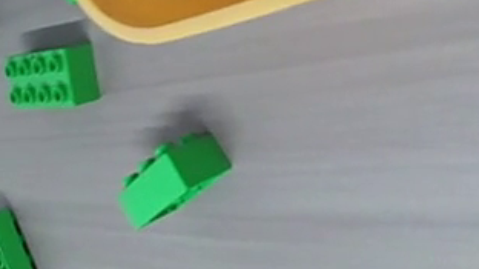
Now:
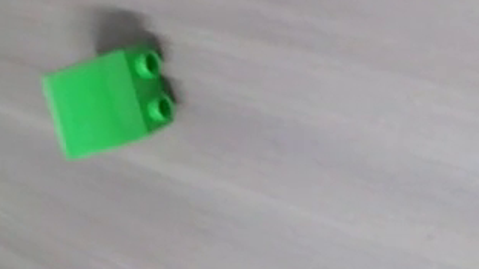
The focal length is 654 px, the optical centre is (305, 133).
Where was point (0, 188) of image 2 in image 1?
out of view
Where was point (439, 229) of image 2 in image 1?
out of view
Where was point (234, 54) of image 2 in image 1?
out of view
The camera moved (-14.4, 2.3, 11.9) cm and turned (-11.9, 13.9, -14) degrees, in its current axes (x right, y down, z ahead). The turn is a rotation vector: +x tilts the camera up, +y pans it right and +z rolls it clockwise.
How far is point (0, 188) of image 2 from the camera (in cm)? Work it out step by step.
In image 1: out of view, so can't triangulate
Estimated depth ≈ 29.1 cm
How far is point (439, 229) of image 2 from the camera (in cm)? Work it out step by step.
In image 1: out of view, so can't triangulate
Estimated depth ≈ 20.3 cm
